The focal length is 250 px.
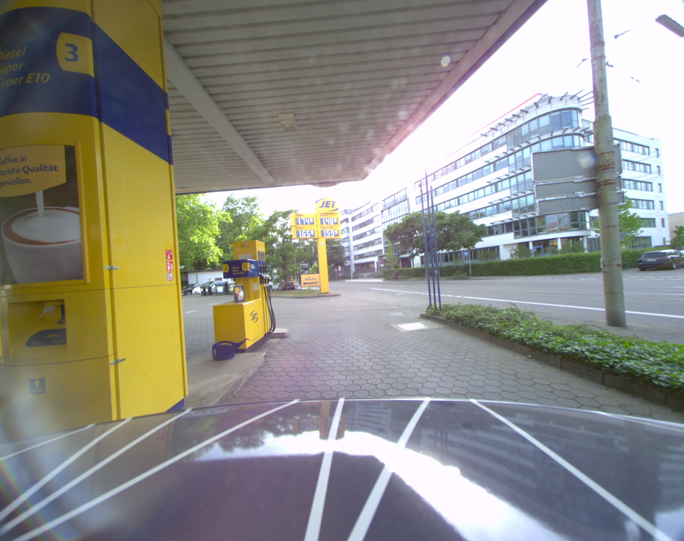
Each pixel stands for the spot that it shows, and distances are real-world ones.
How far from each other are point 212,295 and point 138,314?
92.4 ft

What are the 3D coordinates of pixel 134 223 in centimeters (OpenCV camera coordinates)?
(-187, -42, 231)

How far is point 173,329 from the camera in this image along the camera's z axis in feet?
8.84

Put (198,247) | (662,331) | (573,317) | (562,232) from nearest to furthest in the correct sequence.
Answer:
(662,331)
(573,317)
(562,232)
(198,247)

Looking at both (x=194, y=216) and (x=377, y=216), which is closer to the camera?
(x=194, y=216)

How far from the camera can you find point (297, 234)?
2025 centimetres

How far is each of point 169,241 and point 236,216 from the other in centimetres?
5849

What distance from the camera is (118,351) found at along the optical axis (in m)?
2.05

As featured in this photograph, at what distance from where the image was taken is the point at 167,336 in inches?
103

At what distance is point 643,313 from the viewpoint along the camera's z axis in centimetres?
791

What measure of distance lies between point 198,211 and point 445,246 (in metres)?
33.6

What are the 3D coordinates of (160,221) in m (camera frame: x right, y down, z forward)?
(-1.87, -0.50, 2.64)

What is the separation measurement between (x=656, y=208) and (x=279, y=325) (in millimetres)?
68351

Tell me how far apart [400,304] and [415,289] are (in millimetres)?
9381

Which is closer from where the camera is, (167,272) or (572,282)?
(167,272)

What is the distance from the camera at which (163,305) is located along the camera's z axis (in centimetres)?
255

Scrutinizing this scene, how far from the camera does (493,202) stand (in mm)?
37726

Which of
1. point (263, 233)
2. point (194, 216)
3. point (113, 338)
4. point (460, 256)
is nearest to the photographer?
point (113, 338)

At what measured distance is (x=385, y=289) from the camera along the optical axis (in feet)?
79.8

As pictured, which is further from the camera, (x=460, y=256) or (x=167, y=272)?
(x=460, y=256)

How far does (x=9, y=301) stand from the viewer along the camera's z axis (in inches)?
68.7

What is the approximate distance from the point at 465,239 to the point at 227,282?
2883cm

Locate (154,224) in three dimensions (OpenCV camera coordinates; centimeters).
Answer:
(-185, -45, 253)
